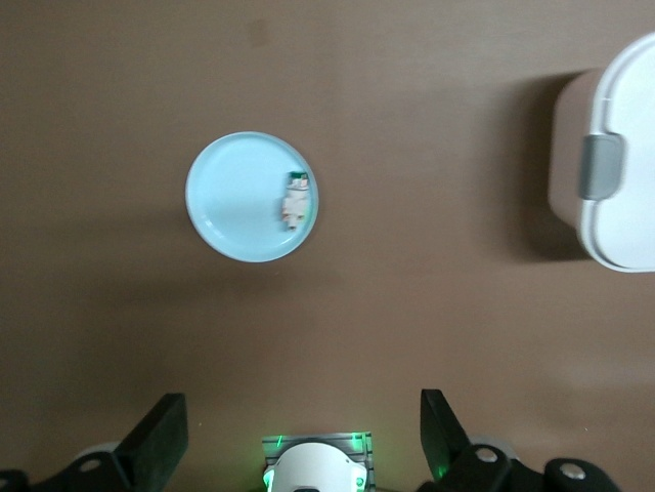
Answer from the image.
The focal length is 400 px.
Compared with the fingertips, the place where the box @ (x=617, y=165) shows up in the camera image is higher.
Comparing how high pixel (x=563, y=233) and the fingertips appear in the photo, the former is higher.
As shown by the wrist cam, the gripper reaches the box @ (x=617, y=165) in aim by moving up.
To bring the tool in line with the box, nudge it right.
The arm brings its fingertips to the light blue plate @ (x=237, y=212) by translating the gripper 13 centimeters to the left, 8 centimeters up and 42 centimeters forward.
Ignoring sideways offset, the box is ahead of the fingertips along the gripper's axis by 24 centimeters.
